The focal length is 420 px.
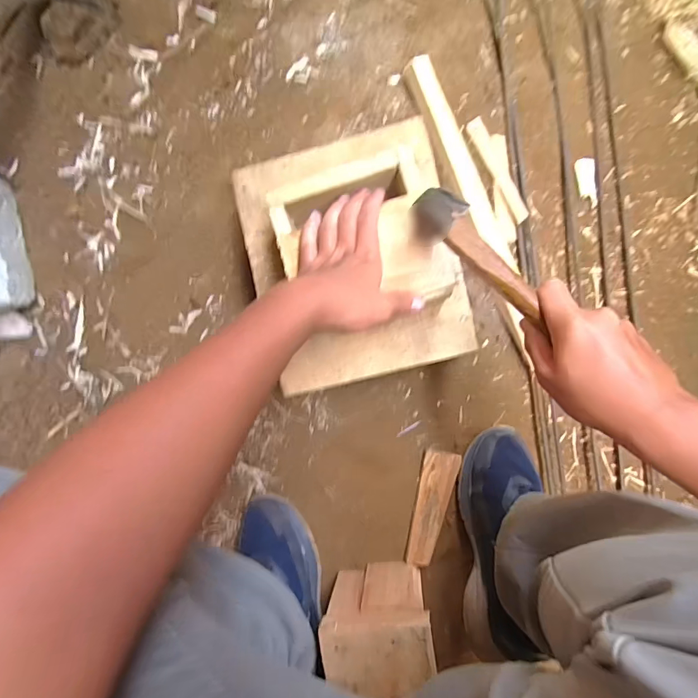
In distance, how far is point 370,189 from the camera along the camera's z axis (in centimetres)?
44.2

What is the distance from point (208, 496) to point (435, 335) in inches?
12.54

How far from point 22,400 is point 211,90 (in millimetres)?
546

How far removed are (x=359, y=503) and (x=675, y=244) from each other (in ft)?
2.058

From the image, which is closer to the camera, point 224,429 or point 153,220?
point 224,429

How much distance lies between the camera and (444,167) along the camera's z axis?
581 millimetres

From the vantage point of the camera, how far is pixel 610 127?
667mm

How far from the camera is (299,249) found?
0.424 m

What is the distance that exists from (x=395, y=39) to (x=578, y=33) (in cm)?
31.3

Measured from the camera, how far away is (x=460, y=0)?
681mm

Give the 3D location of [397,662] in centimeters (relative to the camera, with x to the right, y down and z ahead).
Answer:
(5.1, 32.9, 40.7)

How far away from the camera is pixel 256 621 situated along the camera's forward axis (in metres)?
0.411

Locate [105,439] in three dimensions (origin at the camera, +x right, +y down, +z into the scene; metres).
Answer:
(-0.112, 0.043, 0.199)

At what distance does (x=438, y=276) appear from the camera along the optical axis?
415 mm

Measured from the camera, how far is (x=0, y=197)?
682mm

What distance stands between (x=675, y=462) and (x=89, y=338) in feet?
2.443

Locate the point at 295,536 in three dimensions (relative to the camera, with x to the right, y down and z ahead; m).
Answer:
(-0.071, 0.253, 0.547)

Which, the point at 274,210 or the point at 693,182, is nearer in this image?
the point at 274,210

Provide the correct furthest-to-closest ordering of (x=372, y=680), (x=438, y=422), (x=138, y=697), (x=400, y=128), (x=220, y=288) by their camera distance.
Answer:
(x=220, y=288) > (x=438, y=422) > (x=400, y=128) > (x=372, y=680) > (x=138, y=697)

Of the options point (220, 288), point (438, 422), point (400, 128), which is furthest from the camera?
point (220, 288)

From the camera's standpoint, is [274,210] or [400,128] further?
[400,128]

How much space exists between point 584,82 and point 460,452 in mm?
595

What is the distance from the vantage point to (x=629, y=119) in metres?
0.675
